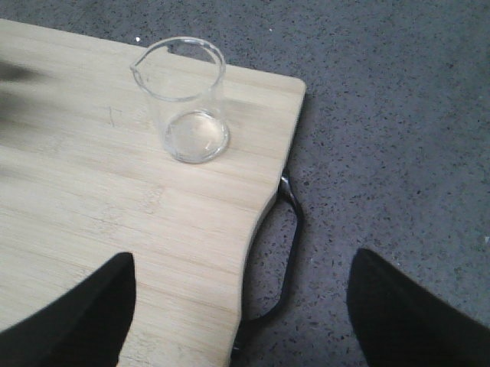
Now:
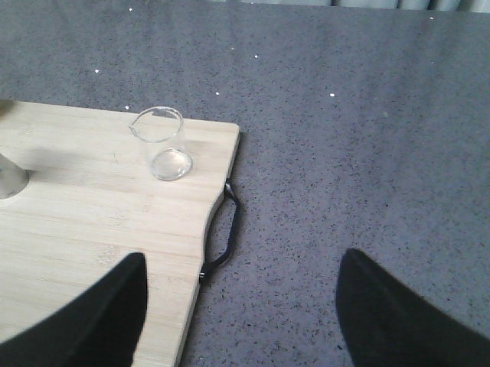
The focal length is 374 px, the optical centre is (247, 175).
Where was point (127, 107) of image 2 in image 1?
[138, 38]
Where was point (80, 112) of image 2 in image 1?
[66, 39]
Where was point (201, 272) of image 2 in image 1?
[236, 343]
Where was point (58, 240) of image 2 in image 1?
[3, 249]
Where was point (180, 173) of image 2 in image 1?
[210, 153]
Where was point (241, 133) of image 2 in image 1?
[306, 95]
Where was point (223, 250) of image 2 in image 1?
[273, 294]
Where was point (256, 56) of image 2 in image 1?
out of view
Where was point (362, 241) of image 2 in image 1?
out of view
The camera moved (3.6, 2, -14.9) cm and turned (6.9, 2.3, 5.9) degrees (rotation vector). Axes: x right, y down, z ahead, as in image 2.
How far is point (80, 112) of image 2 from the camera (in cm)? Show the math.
In image 1: (66, 39)
Lens distortion: small
With the camera's turn undone = (66, 39) rotated by (-6.9, -2.3, -5.9) degrees = (43, 105)
Disparity in x = 43 − 80 = -37 px
Pixels from centre = 43 − 247 = -204 px
Depth = (focal length × move right − pixels from centre × move ahead) / disparity = (374 × 3.6 − (-204) × (-14.9)) / (-37) = (1346.4 − 3039.6) / (-37) = -1693.2 / (-37) = 45.8 cm
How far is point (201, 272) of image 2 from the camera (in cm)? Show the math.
In image 1: (236, 343)
Lens distortion: small
With the camera's turn undone = (236, 343) rotated by (-6.9, -2.3, -5.9) degrees = (241, 402)
Disparity in y = 402 − 272 = 130 px
Pixels from centre = 402 − 175 = 227 px
Depth = (focal length × move down − pixels from centre × move ahead) / disparity = (374 × 2 − 227 × (-14.9)) / 130 = (748 − (-3382.3)) / 130 = 4130.3 / 130 = 31.8 cm
